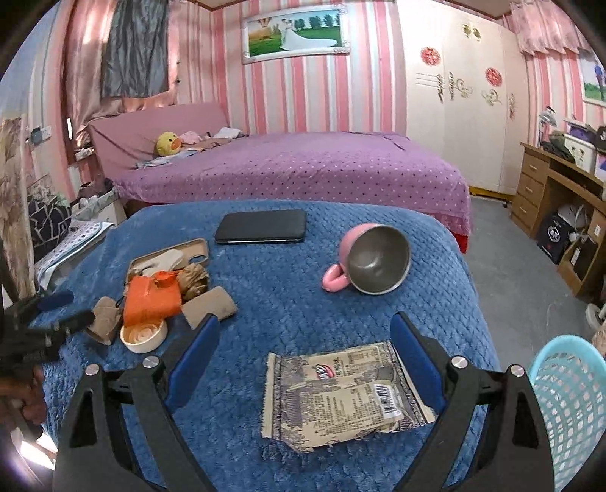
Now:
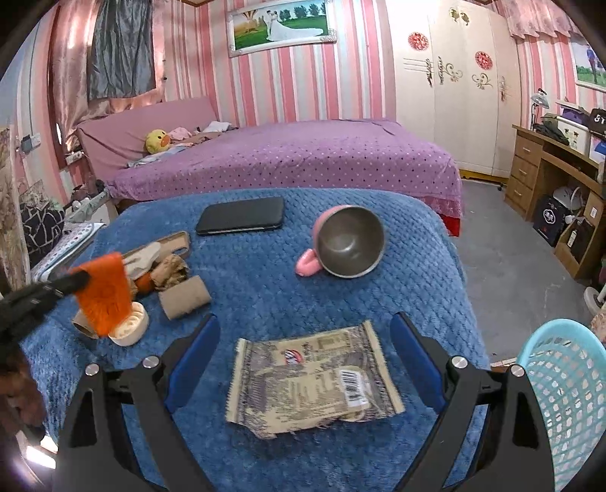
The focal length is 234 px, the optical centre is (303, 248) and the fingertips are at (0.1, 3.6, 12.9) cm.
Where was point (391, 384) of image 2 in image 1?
[417, 395]
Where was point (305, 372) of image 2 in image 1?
[339, 387]
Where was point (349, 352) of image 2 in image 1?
[379, 366]
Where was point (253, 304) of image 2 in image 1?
[280, 317]
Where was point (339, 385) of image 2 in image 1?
[374, 398]
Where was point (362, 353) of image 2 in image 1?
[391, 367]
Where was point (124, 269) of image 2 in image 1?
[142, 274]
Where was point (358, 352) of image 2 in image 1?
[388, 367]
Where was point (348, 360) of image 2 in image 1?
[379, 374]
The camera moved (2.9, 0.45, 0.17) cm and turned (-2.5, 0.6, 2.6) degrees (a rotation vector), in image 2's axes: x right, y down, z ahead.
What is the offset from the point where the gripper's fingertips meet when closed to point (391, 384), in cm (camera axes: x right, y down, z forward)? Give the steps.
Same point in image 1: (417, 395)
Lens distortion: too large to triangulate
Depth by eye ~ 13.7 cm
Right of the camera ~ 6.2 cm
Down from the camera ~ 9.6 cm
From the fingertips = (right, down, depth) - fingertips = (6.2, 9.6, 13.7) - (0.1, 3.6, 12.9) = (6.1, 6.0, 0.8) cm
Between the fingers? no
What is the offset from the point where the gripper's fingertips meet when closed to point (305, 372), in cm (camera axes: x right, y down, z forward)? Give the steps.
Same point in image 1: (339, 387)
Lens distortion: too large to triangulate
Depth by eye ~ 15.9 cm
Right of the camera ~ 0.2 cm
Down from the camera ~ 9.4 cm
From the fingertips = (right, down, depth) - fingertips = (0.2, 9.4, 15.9) - (0.1, 3.6, 12.9) = (0.1, 5.8, 3.0) cm
Between the fingers? no
